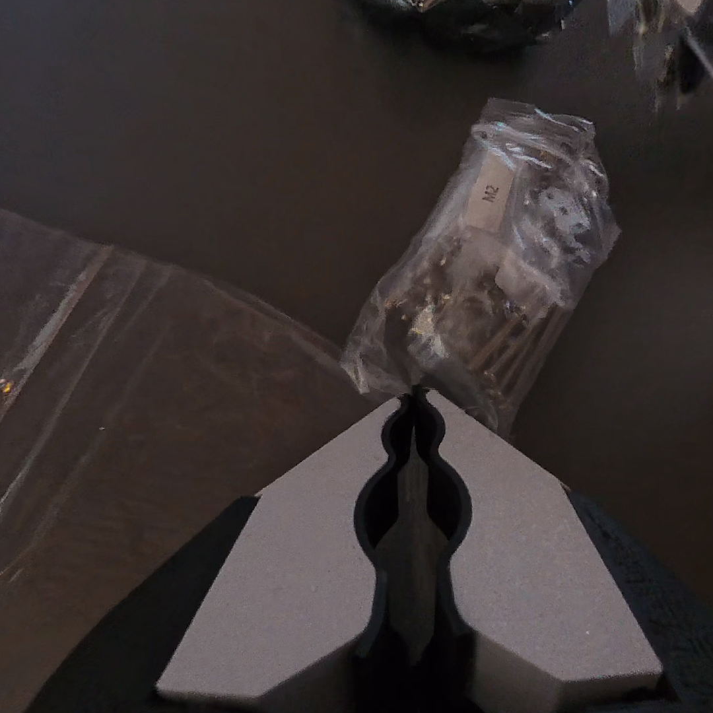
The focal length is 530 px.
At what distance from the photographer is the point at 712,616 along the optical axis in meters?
0.063

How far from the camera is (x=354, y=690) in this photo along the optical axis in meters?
0.065

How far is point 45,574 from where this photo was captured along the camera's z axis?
4.93 inches

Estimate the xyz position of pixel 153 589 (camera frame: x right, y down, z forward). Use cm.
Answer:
(-2.9, 3.4, 7.7)

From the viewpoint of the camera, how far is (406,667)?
129 millimetres

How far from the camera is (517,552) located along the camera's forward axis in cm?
7.7

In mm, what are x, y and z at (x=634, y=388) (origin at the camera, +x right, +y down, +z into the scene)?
(98, 12, 177)

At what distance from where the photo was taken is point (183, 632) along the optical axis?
0.069 m

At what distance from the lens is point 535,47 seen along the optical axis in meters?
0.226

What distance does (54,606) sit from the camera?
0.123m

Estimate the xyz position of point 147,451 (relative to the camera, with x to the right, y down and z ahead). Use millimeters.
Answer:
(-52, 26, 140)

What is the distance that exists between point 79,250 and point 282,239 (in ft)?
0.174

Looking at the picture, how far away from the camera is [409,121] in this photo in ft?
0.651
